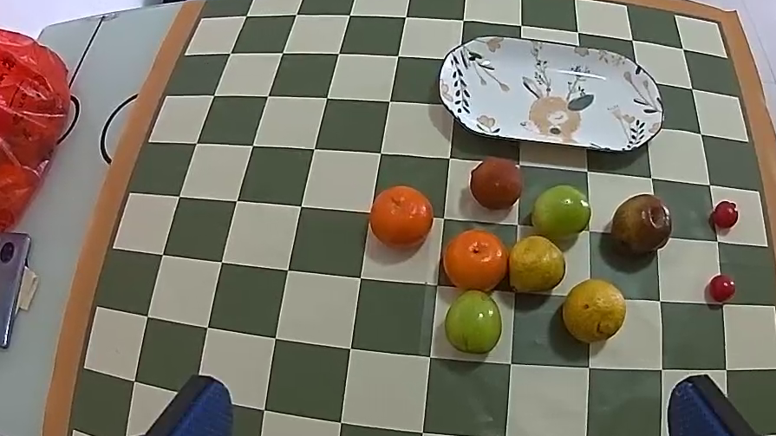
Input: Which sits further from the lens, the green apple near [562, 212] or the plate near [553, 95]?
Output: the plate
Input: Is the width of the yellow pear near [537, 264] above 10 centimeters?
Output: no
Input: Which object, the yellow orange near [594, 309] or the checkered table near [358, 121], has more distance to the camera?
Output: the checkered table
Input: the dark red fruit near [497, 184] how wide
Output: ~5.6 centimeters
Input: How wide does the hand have to open to take the yellow orange near [594, 309]?
Output: ~6.4 centimeters
Input: How far does the yellow pear near [537, 264] lie from the point of view of this shot?
Output: ~51.0 centimeters
Input: Work out how far the phone near [3, 277] is from the camera's viewpoint.
Output: ~53.3 centimeters
